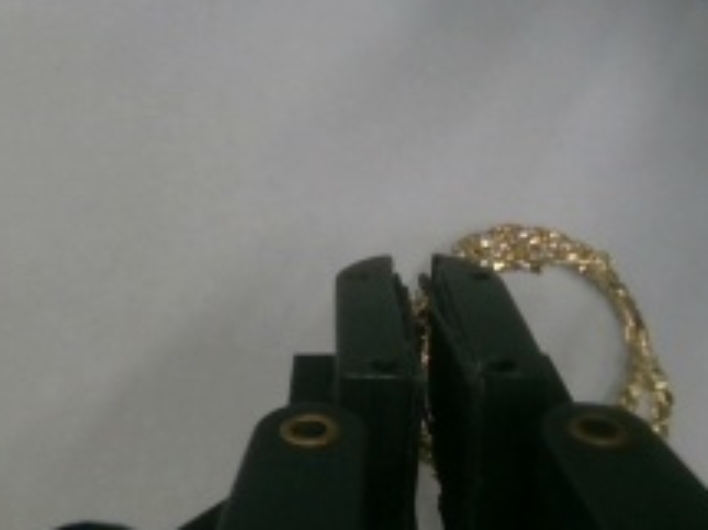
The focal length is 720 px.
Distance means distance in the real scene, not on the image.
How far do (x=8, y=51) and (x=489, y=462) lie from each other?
129mm

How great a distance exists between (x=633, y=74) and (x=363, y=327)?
0.377ft

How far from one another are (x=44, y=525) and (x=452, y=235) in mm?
88

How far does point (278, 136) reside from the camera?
0.480 ft

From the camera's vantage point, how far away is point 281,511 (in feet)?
0.199

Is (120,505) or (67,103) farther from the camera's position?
(67,103)

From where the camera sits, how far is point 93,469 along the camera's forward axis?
4.41 inches

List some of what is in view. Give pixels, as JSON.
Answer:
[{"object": "thin gold chain bracelet", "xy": [614, 314]}]

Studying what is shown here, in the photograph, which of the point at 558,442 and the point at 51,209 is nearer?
the point at 558,442

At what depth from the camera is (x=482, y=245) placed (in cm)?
14.0

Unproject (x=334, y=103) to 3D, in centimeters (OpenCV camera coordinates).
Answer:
(-0.4, -3.4, 15.2)

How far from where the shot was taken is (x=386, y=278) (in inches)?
4.00

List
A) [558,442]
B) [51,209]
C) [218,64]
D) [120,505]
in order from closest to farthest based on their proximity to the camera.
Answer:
[558,442] < [120,505] < [51,209] < [218,64]

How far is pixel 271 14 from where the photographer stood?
0.161 metres

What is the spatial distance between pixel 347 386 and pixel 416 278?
0.195ft

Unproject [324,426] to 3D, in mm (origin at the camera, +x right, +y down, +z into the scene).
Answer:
(-3, 16, 72)

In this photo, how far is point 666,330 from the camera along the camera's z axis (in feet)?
0.453

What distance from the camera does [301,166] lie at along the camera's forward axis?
0.472ft
